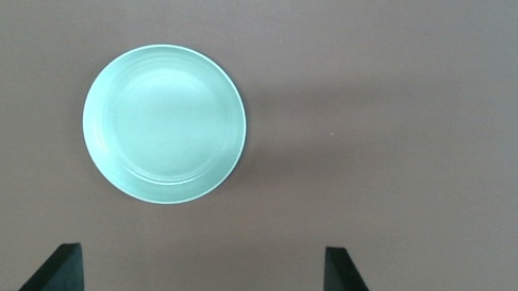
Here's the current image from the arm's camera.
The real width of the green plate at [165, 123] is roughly 20 centimetres.
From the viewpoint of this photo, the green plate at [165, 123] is 52 centimetres away.
